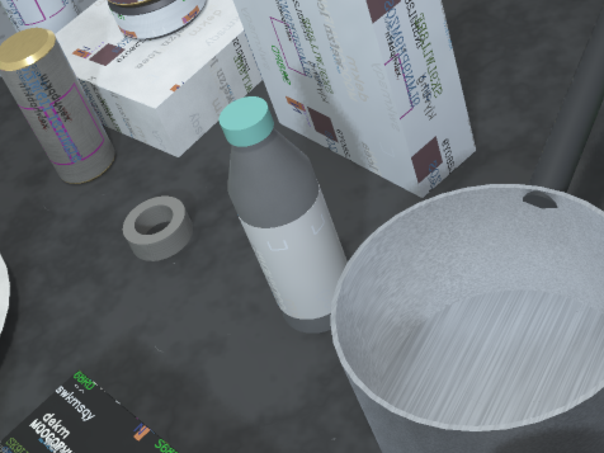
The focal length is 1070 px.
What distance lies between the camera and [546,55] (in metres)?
0.86

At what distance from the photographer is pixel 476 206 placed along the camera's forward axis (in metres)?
0.65

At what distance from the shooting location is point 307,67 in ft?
2.58

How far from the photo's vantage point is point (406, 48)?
2.321 feet

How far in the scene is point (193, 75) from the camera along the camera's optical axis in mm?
879

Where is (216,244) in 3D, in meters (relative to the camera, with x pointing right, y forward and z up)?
(-0.065, 0.812, -0.013)

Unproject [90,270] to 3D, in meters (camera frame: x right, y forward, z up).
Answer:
(-0.165, 0.830, -0.035)

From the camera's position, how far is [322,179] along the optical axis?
2.722 ft

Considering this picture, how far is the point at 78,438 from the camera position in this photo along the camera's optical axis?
0.64 meters

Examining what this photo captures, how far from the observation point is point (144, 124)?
898 millimetres

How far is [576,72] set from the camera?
0.67 m

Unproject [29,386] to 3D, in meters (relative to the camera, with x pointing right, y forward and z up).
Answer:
(-0.194, 0.762, -0.114)
